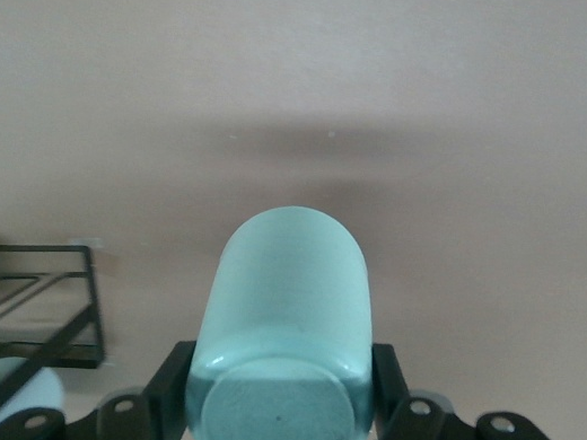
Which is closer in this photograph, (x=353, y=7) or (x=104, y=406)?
(x=104, y=406)

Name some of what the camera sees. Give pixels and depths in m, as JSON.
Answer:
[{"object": "mint cup", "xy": [282, 340], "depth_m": 0.124}]

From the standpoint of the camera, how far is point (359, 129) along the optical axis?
38.5cm

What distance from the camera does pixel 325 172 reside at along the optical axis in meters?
0.399

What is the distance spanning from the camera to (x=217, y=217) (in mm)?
418

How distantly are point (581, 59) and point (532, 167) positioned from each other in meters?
0.100

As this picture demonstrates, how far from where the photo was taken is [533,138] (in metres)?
0.377

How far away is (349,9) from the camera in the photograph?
356 millimetres

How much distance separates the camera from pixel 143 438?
0.326ft

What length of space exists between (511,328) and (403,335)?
110 mm

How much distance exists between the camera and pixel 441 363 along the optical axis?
45.0cm

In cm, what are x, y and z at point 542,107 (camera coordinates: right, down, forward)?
(22.0, -9.9, 36.9)

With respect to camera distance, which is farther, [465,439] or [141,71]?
[141,71]

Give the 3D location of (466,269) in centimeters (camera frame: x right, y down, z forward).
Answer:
(16.9, 4.8, 41.8)

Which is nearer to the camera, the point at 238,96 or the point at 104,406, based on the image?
the point at 104,406

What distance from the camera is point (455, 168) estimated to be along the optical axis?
0.390m

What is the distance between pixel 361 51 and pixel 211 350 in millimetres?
310

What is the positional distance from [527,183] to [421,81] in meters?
0.137
